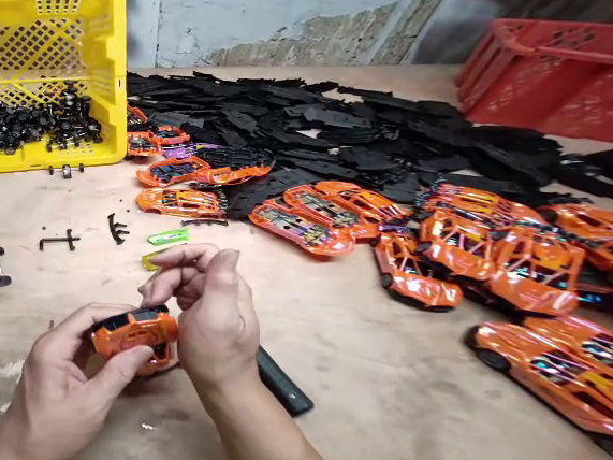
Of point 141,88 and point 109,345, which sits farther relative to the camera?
point 141,88

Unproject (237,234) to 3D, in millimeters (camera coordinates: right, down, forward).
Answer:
(-77, 13, 494)

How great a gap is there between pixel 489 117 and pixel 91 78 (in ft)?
2.918

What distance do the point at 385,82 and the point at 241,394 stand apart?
125.0 centimetres

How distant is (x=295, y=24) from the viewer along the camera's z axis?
195.3cm

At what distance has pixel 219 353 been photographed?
0.223 meters

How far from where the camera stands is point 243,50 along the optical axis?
6.499 ft

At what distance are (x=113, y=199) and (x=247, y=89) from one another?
604mm

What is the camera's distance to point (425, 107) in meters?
0.989

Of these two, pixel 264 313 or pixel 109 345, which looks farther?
pixel 264 313

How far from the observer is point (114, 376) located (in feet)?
0.699

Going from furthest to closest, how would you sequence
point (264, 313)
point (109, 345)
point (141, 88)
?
point (141, 88), point (264, 313), point (109, 345)

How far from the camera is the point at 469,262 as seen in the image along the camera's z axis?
51.8 centimetres

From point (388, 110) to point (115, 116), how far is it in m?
0.642

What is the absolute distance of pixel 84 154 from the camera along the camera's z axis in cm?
49.8

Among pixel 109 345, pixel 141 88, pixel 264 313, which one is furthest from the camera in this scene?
pixel 141 88

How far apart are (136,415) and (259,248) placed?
10.94 inches

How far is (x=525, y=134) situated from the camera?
1003 millimetres

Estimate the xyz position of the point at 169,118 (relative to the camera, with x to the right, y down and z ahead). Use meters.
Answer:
(-0.244, -0.313, 0.684)

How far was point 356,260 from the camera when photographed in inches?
21.05

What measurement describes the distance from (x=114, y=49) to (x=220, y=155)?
0.293 meters

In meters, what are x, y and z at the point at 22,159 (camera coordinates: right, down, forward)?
(-0.427, -0.143, 0.428)
